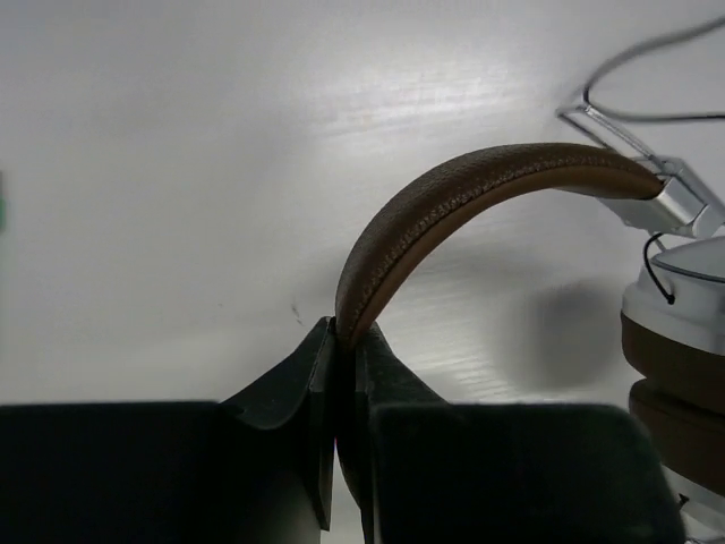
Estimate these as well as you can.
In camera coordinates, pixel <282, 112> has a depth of 21.9cm.
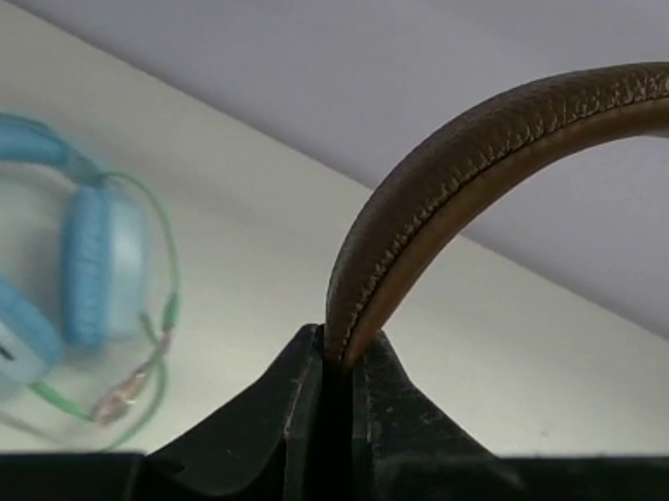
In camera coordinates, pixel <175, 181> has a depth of 60.3cm.
